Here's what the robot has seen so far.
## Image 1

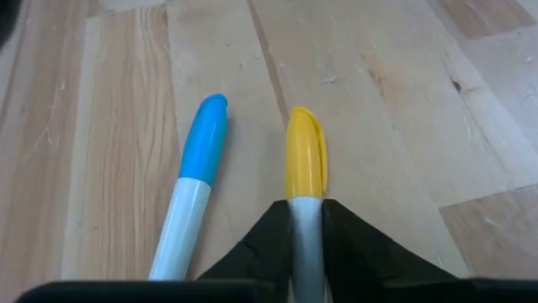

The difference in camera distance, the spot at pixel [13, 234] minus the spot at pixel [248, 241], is 2.4 cm.
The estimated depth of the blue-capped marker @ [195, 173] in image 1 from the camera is 10.0 cm.
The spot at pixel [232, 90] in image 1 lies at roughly 11.8 cm from the camera.
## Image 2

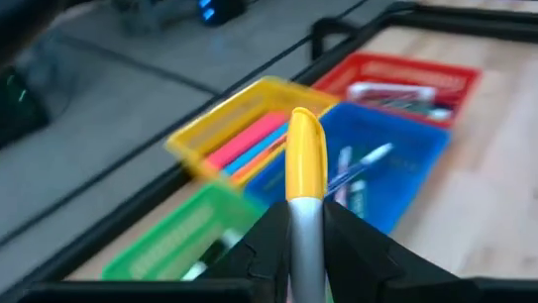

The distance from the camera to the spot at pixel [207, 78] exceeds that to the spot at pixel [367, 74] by 203.5 cm.
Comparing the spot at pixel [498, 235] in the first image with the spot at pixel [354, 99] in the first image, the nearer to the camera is the spot at pixel [498, 235] in the first image.
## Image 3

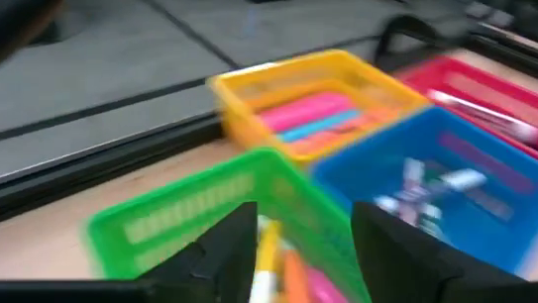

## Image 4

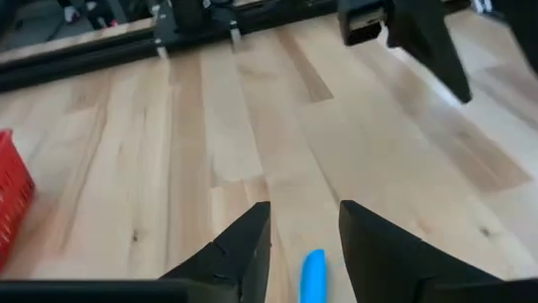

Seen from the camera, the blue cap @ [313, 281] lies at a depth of 17.4 cm.
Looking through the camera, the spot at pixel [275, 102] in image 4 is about 33.3 cm away.
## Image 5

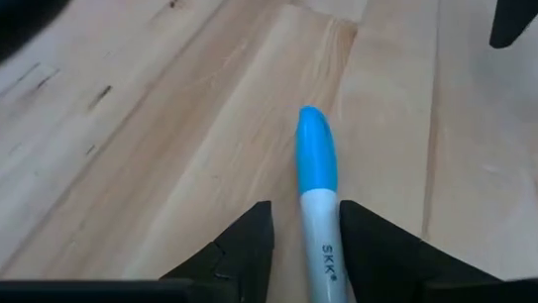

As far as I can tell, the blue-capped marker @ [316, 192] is 10.1 cm from the camera.
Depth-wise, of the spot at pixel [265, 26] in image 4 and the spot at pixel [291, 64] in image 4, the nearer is the spot at pixel [291, 64] in image 4.
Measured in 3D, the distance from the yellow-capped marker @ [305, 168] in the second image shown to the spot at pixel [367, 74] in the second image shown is 35.8 cm.
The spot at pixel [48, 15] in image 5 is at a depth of 15.8 cm.
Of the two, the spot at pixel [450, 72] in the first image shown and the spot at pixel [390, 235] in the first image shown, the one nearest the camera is the spot at pixel [390, 235] in the first image shown.
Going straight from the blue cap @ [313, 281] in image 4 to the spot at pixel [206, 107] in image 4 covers 22.9 cm.
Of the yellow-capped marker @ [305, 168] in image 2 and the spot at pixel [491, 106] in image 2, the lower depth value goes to the yellow-capped marker @ [305, 168] in image 2.
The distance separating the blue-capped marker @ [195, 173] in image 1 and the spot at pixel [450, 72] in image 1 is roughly 9.8 cm.
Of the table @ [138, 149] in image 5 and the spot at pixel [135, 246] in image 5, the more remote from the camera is the table @ [138, 149] in image 5.
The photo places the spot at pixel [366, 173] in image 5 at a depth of 11.7 cm.
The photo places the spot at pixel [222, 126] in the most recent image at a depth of 12.5 cm.
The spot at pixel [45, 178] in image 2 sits 184.1 cm from the camera.
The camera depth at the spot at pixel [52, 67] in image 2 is 313.4 cm.
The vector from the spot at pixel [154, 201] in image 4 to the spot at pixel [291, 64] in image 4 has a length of 22.6 cm.
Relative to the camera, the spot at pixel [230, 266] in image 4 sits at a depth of 6.3 cm.
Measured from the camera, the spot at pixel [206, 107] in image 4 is 34.7 cm away.
